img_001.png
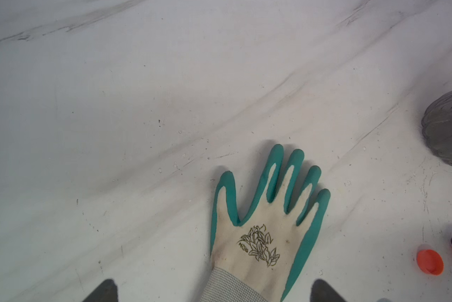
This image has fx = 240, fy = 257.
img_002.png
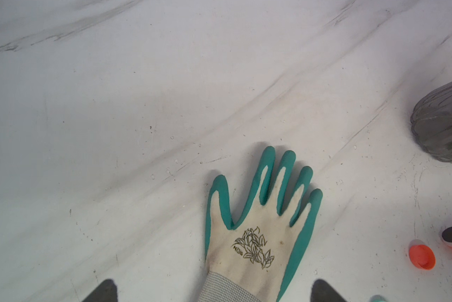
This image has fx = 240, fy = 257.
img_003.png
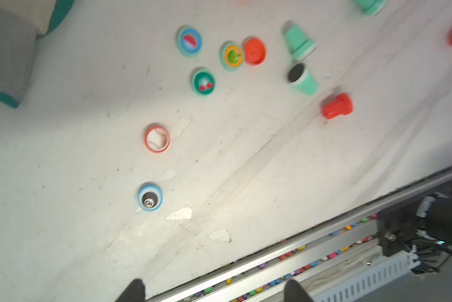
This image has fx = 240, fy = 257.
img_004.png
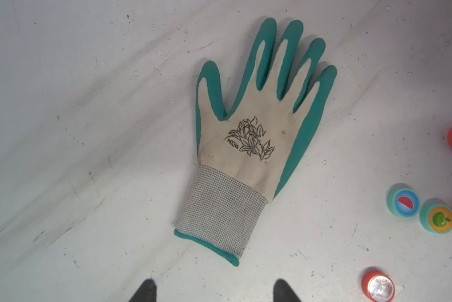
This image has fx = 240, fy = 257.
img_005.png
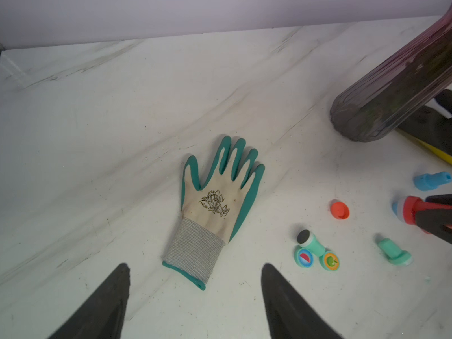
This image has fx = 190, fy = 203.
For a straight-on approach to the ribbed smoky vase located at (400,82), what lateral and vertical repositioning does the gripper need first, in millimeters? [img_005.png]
right: 282 millimetres; up: 67 millimetres

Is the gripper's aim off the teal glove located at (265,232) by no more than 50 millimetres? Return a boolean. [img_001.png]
false

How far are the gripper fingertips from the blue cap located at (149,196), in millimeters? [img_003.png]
~174 millimetres

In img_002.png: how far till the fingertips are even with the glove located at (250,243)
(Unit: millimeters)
~134 millimetres

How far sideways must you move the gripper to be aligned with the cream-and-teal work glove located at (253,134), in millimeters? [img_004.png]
right: 36 millimetres

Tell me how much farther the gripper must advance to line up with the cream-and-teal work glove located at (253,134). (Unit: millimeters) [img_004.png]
~158 millimetres

